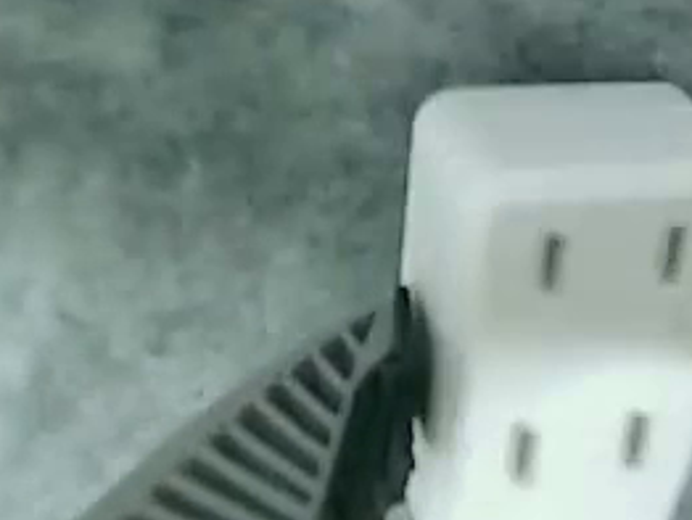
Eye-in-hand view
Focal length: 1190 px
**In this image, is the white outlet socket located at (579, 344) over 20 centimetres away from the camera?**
No.

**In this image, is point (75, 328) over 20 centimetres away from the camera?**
No.

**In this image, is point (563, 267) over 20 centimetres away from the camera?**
No.

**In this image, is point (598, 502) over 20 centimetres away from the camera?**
No.

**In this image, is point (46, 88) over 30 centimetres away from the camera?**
No.

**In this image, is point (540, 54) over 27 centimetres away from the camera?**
No.

